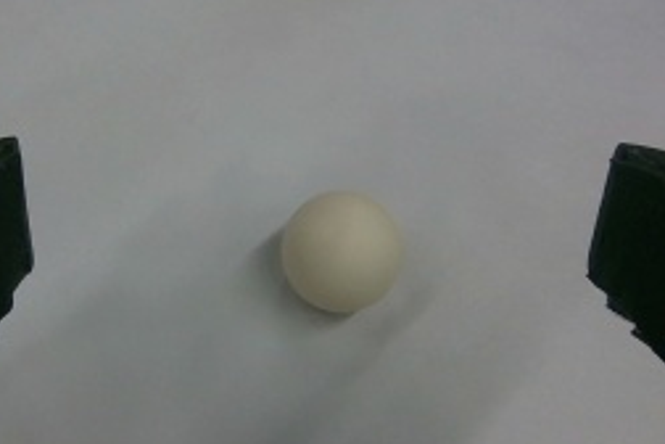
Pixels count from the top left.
Do you know how wide the ball is in centimetres? Return JSON.

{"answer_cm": 3.8}

How far away does the ball sit from the point where this was shot in centimetres? Return JSON.

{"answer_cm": 17.9}

